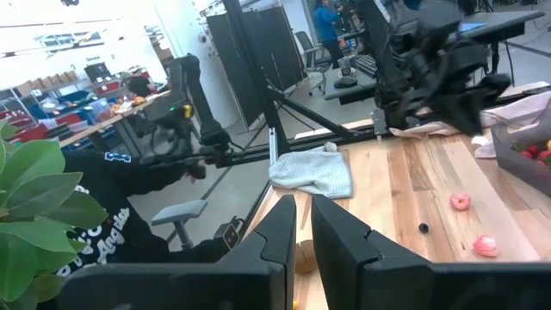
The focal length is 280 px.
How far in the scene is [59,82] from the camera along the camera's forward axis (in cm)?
395.4

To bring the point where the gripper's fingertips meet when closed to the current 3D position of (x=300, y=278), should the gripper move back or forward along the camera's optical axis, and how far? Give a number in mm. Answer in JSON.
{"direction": "forward", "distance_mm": 364}

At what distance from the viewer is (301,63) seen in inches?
201.20

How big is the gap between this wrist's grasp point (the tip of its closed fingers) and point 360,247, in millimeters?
46

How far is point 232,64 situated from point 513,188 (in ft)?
11.891

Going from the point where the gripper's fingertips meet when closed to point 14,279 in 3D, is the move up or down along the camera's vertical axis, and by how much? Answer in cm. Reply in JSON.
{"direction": "down", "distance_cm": 3.6}

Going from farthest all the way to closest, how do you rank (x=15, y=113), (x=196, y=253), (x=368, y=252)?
(x=15, y=113) → (x=196, y=253) → (x=368, y=252)

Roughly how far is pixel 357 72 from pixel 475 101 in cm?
94.0

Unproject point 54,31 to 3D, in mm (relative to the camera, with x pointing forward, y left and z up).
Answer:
(3927, 3141, 1781)

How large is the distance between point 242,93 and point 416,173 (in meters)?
3.505

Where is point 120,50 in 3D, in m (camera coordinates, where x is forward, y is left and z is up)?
(4.354, 2.453, 1.675)

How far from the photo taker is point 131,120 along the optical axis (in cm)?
348.3

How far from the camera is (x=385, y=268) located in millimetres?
54

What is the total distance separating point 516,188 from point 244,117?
3859mm

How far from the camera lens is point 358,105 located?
120.1 cm

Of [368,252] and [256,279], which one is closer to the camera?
[256,279]

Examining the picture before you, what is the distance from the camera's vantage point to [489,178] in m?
0.531

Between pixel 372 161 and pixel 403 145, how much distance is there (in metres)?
0.101

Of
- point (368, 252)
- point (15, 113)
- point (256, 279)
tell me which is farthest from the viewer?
point (15, 113)

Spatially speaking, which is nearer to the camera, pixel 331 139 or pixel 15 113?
pixel 331 139

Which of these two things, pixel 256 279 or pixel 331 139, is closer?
pixel 256 279

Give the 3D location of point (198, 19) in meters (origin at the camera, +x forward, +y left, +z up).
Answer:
(4.073, 1.143, 2.016)

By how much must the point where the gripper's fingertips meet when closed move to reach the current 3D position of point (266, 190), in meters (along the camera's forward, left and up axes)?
(0.672, 0.039, -0.074)

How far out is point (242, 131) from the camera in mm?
4349

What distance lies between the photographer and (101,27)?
13.740 ft

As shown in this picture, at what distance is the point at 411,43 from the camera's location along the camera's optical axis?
1.770ft

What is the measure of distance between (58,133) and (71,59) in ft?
6.800
